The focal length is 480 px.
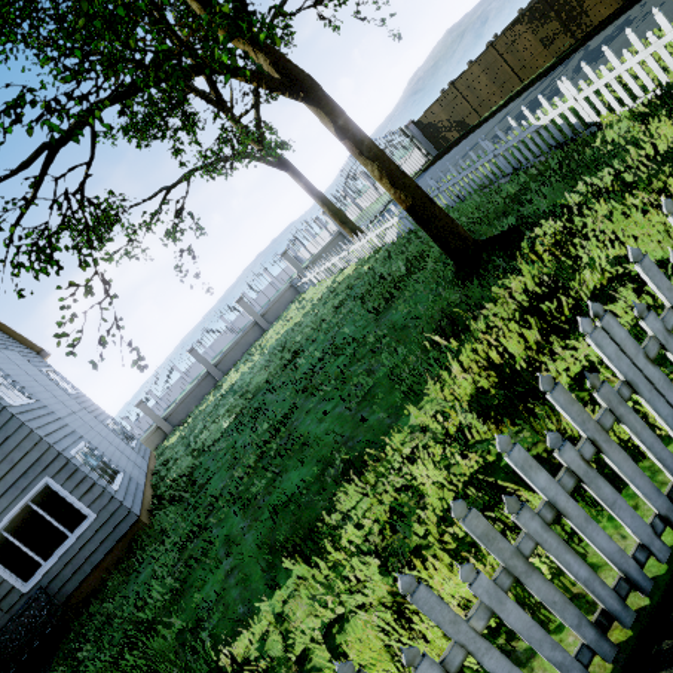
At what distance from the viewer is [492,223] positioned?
27.0 ft

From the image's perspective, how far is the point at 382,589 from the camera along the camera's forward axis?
3.62m

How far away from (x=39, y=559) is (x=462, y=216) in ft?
38.3

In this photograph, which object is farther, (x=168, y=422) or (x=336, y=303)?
(x=168, y=422)

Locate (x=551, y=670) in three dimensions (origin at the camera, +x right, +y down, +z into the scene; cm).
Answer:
(107, 167, 244)

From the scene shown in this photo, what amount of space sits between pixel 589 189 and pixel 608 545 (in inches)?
201

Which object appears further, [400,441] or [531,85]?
[531,85]

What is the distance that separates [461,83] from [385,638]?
25351mm

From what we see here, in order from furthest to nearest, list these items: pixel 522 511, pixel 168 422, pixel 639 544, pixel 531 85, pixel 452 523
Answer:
pixel 168 422 → pixel 531 85 → pixel 452 523 → pixel 639 544 → pixel 522 511

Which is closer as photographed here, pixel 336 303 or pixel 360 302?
pixel 360 302

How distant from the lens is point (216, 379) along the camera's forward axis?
2249 centimetres

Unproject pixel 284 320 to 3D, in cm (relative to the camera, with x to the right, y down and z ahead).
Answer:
(-231, -71, 2047)

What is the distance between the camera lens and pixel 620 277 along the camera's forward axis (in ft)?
14.7

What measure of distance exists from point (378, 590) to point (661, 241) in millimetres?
3695

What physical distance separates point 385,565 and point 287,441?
432 centimetres

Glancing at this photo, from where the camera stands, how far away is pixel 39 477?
9.81 metres

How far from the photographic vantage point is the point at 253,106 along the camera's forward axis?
17.8 meters

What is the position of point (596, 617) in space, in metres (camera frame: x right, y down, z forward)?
(1.22, 1.33, 2.33)

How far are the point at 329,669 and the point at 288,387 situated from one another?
24.8 ft

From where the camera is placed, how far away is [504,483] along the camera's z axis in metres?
3.27

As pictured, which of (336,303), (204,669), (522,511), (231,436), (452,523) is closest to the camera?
(522,511)

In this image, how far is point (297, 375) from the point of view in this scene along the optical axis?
10.8 m

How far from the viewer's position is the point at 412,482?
4358mm
